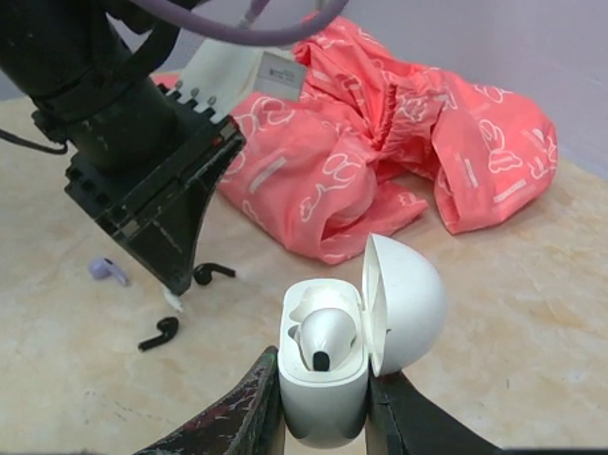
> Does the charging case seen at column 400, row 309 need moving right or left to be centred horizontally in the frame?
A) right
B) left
B
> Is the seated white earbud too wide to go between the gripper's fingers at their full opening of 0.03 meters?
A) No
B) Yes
A
